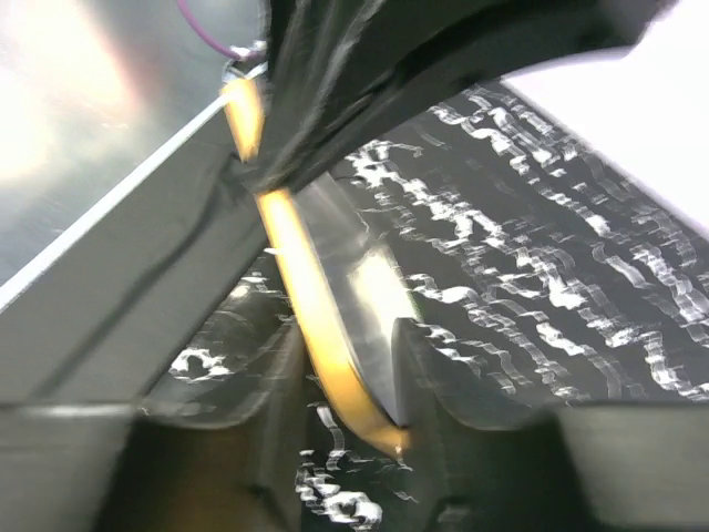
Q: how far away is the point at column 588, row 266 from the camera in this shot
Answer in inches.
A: 20.3
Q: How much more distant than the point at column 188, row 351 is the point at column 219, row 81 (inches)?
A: 3.8
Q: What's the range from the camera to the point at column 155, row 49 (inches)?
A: 17.0
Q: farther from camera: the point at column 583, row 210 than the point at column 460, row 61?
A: Yep.
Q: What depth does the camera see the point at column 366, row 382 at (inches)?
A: 4.9
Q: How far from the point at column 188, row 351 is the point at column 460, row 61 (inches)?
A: 12.3
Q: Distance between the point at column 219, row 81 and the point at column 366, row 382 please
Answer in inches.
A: 16.4
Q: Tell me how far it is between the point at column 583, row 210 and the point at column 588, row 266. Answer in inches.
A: 3.1
